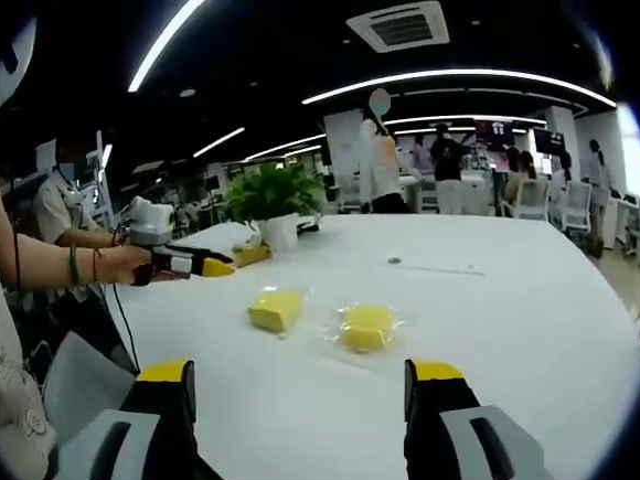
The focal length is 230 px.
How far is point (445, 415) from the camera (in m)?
0.057
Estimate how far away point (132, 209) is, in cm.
28.2
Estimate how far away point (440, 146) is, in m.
2.166
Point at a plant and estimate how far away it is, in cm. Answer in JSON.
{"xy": [269, 193], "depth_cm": 77.9}
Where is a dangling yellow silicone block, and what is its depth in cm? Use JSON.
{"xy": [274, 311], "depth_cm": 41.3}
